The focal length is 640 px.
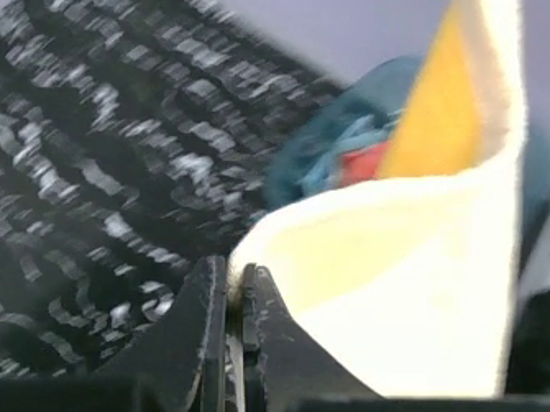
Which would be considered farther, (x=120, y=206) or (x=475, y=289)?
(x=120, y=206)

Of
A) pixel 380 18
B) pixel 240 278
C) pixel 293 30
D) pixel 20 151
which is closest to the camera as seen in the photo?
pixel 240 278

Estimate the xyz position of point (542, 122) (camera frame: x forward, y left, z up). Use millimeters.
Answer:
(855, -352, 111)

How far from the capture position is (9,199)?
2.189 feet

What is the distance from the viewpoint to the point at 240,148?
0.788 meters

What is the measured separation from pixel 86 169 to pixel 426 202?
579 mm

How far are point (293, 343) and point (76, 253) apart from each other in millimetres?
595

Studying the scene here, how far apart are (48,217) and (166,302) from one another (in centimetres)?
15.7

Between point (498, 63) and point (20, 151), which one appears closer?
point (498, 63)

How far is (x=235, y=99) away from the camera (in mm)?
832

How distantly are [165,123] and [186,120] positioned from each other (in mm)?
28

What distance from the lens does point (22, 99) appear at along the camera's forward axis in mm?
748

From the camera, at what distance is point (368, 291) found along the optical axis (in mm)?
209

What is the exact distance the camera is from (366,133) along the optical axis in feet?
2.624

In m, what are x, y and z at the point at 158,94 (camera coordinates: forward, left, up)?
(0.805, 0.148, 0.142)

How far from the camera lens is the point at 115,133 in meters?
0.752

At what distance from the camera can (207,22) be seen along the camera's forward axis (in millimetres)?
908

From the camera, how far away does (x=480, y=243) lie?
0.217m

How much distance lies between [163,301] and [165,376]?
0.579 m

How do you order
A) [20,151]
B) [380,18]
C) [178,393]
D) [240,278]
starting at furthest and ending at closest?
[380,18] > [20,151] > [240,278] > [178,393]

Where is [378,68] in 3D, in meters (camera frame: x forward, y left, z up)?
(0.898, -0.143, 0.193)

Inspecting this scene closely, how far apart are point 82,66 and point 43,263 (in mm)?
288
